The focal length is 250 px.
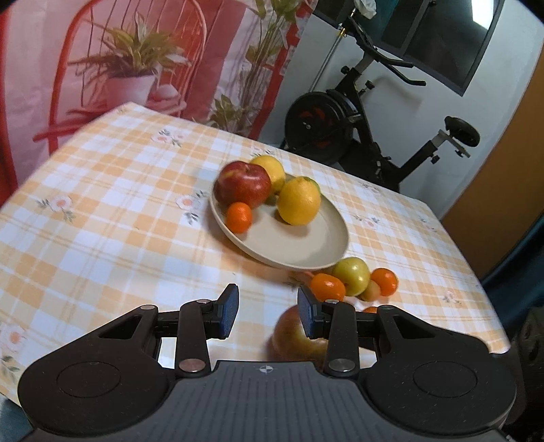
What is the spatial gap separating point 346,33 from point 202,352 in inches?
76.40

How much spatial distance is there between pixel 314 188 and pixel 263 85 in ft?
2.607

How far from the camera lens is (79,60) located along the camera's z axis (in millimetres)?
321

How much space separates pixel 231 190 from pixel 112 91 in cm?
44.8

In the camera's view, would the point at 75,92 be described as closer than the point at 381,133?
Yes

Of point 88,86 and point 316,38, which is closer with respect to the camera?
point 88,86

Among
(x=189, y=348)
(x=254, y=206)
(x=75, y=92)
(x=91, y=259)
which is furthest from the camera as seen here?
(x=75, y=92)

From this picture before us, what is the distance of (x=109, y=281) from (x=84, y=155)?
231 mm

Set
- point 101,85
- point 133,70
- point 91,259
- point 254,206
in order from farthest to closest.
point 133,70 > point 101,85 > point 254,206 > point 91,259

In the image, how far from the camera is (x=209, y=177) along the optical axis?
14.55 inches

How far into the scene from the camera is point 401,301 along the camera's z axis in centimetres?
32.2

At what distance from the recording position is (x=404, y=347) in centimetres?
6.2

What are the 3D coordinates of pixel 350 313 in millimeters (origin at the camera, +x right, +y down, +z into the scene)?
(33, 32, 91)

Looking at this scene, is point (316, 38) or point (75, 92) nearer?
point (75, 92)

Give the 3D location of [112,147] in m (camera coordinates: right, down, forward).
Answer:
(-0.248, -0.134, 0.341)

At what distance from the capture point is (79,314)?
0.166 metres

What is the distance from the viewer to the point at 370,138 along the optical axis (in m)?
1.230

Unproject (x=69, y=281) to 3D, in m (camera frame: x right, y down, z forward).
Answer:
(-0.182, 0.047, 0.180)

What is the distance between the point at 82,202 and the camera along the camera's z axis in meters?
0.247

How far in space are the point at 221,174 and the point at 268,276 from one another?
13.4cm

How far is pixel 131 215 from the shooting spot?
26.5 centimetres

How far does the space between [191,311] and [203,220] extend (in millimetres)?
219

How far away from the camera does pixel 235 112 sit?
89.8 cm
